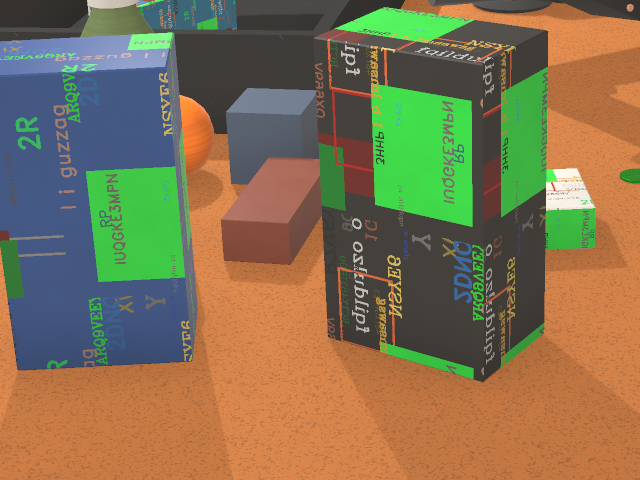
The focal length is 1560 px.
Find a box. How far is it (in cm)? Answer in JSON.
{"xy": [95, 202], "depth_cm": 77.8}
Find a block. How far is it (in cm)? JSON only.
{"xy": [274, 212], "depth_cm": 92.7}
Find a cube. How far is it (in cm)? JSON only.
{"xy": [270, 129], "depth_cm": 102.3}
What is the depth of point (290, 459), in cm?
72.3
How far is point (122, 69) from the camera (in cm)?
75.1
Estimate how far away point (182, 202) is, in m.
0.804
